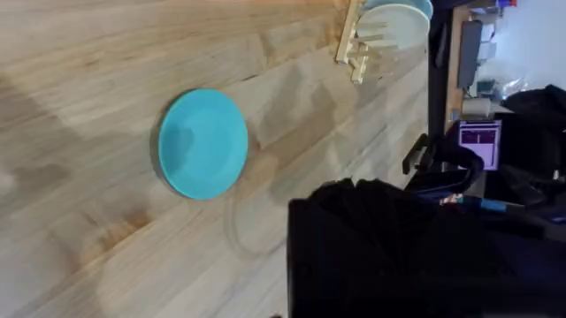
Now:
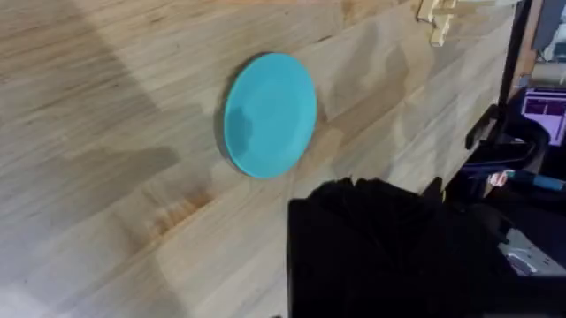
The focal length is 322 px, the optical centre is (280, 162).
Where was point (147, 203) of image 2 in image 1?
[85, 223]
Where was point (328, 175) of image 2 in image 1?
[268, 196]
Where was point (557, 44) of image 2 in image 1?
[478, 83]
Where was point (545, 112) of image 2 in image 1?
[478, 141]
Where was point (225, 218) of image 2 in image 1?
[166, 239]
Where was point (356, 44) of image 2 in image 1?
[281, 82]
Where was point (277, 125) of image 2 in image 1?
[211, 151]
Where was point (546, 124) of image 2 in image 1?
[480, 152]
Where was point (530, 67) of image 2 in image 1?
[459, 103]
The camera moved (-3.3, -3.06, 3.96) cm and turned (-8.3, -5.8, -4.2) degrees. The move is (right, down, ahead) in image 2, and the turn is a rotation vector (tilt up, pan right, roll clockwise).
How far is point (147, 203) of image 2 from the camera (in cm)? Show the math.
Match in image 1: (85, 223)
Lens distortion: small
Without the rotation = (85, 223) rotated by (8.3, 5.8, 4.2) degrees = (127, 161)
Parallax in y = 161 - 203 = -42 px
Pixels from centre = 161 - 162 = -1 px
Depth = (focal length × move down - pixels from centre × move ahead) / parallax = (322 × (-3.06) - (-1) × 3.96) / (-42) = (-985.32 - (-3.96)) / (-42) = -981.36 / (-42) = 23.4 cm
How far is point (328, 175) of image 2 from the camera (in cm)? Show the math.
Match in image 1: (268, 196)
Lens distortion: small
Without the rotation = (268, 196) rotated by (8.3, 5.8, 4.2) degrees = (300, 149)
Parallax in x = 300 - 328 = -28 px
Pixels from centre = 300 - 280 = 20 px
Depth = (focal length × move right - pixels from centre × move ahead) / parallax = (322 × (-3.3) - 20 × 3.96) / (-28) = (-1062.6 - 79.2) / (-28) = -1141.8 / (-28) = 40.8 cm
